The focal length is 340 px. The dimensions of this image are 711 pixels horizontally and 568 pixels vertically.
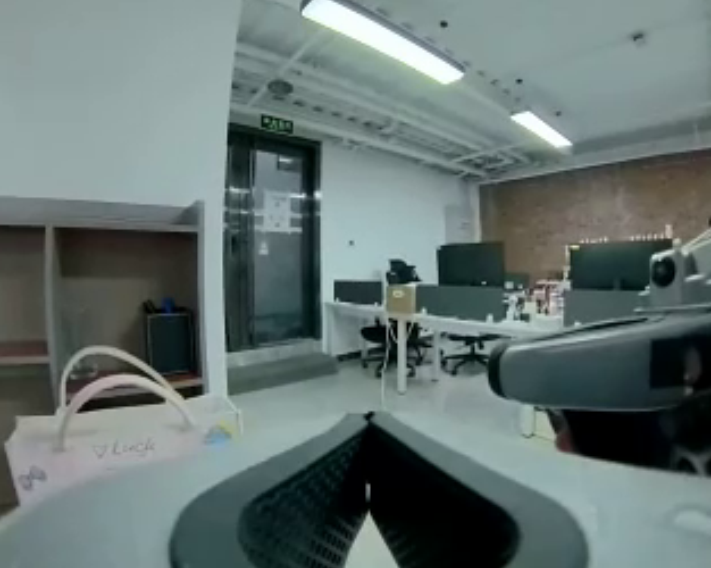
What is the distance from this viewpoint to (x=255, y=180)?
3470 mm

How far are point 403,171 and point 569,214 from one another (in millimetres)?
2568

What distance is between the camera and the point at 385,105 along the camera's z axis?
308.3cm

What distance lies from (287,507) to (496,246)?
2595 mm

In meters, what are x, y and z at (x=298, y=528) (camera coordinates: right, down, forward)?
(-0.015, 0.062, 0.077)

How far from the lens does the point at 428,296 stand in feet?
9.214

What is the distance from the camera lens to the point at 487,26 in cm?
202.2

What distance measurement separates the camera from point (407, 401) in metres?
3.015

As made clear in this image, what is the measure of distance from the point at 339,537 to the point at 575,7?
9.708ft

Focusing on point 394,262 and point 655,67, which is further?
point 394,262

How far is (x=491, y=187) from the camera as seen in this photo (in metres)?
5.408

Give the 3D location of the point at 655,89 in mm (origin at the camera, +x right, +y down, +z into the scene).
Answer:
(3121, -1978, 2493)

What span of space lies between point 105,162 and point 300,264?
3249mm

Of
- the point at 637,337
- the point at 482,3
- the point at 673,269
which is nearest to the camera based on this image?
the point at 637,337

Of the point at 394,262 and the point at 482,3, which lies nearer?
the point at 482,3

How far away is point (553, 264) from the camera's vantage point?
466.9cm

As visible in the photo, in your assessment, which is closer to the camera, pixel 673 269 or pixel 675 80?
pixel 673 269

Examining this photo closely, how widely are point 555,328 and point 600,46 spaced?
2.361 meters

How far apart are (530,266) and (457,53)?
3.555 metres

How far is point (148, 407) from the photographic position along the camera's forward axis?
516 millimetres

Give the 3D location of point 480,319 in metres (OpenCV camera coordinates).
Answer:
(0.921, 0.271, 2.440)

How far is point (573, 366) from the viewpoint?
0.391 feet

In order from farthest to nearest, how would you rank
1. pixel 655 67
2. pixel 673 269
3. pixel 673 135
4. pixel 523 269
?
pixel 523 269 → pixel 673 135 → pixel 655 67 → pixel 673 269
